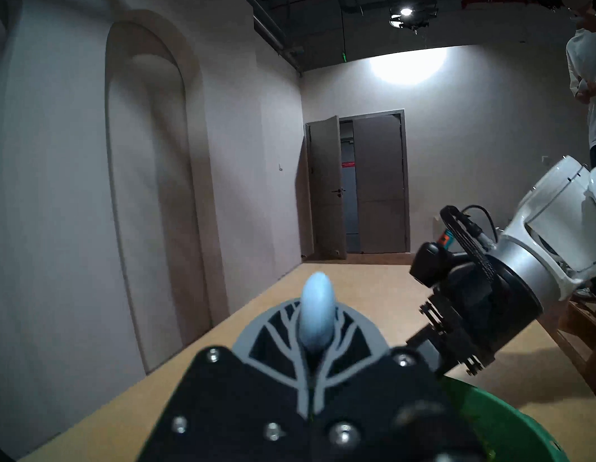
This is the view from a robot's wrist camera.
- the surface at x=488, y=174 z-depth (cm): 362
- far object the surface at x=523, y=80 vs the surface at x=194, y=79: surface at x=523, y=80
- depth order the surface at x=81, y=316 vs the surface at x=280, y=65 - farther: surface at x=280, y=65
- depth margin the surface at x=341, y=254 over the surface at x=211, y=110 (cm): 240
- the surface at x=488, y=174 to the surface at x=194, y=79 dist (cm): 397
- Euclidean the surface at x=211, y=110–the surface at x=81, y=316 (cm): 160
